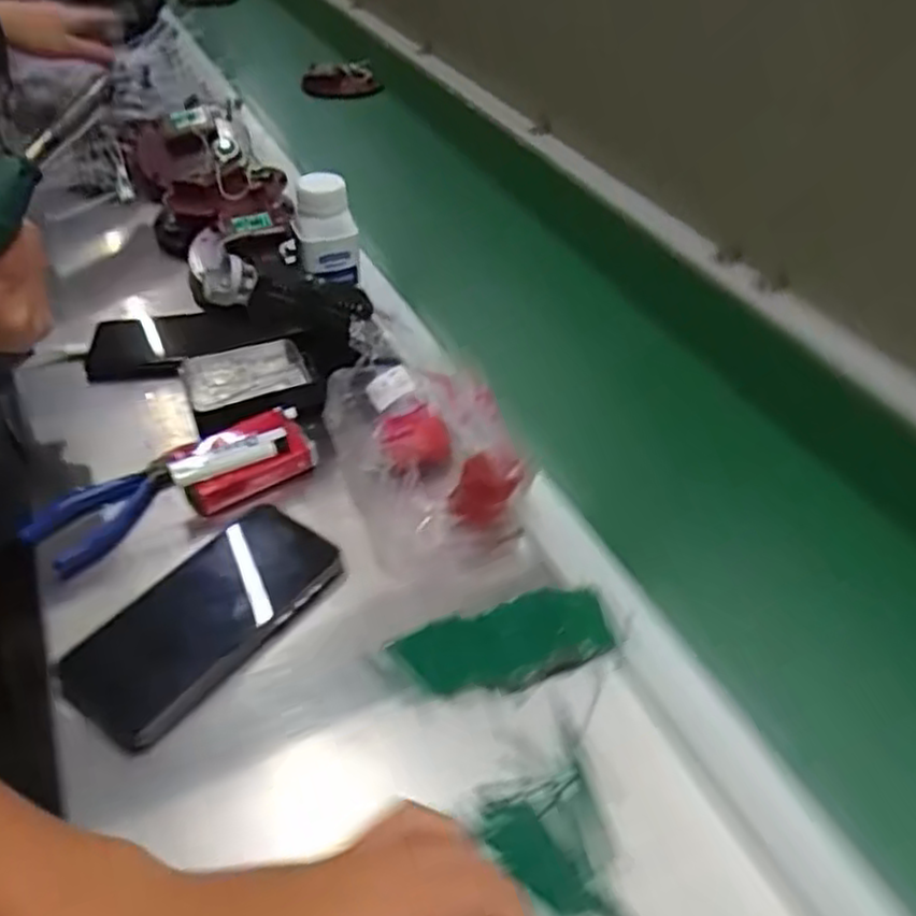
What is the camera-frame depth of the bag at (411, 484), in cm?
55.4
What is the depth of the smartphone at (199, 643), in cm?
47.3
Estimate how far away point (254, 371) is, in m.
0.654
